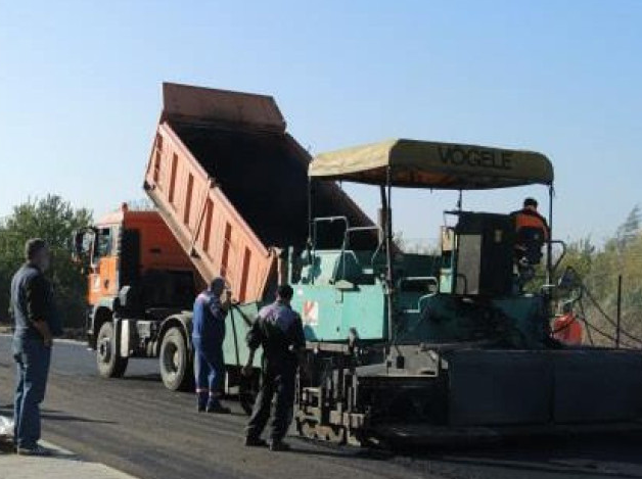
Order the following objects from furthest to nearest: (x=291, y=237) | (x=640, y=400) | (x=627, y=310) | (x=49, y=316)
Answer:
(x=627, y=310) > (x=291, y=237) > (x=640, y=400) > (x=49, y=316)

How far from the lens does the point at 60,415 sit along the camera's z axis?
12.8 m

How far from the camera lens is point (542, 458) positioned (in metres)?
10.1

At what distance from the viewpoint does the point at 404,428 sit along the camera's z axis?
33.0 ft

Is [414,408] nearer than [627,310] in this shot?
Yes

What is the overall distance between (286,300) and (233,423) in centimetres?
235

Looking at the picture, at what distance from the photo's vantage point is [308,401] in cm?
1099

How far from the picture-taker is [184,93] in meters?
16.8

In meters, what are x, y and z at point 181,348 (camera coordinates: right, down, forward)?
(-2.03, 1.59, 15.80)

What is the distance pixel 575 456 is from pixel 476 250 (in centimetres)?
249

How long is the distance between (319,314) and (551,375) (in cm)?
299

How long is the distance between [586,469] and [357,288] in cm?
351

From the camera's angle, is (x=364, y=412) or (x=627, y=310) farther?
(x=627, y=310)

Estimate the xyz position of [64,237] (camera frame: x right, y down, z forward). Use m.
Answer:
(-10.63, -0.08, 45.41)

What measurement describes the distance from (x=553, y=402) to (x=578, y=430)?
36cm

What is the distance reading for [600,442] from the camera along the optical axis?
11.2 meters

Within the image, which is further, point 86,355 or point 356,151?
point 86,355

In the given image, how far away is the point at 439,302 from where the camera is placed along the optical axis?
1165cm

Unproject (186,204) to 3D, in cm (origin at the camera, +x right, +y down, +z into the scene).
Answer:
(-197, -51, 1598)

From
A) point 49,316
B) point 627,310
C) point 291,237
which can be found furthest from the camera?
point 627,310

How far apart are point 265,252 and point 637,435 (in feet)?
16.6

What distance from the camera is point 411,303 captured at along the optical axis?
38.2 feet

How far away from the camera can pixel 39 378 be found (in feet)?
30.0
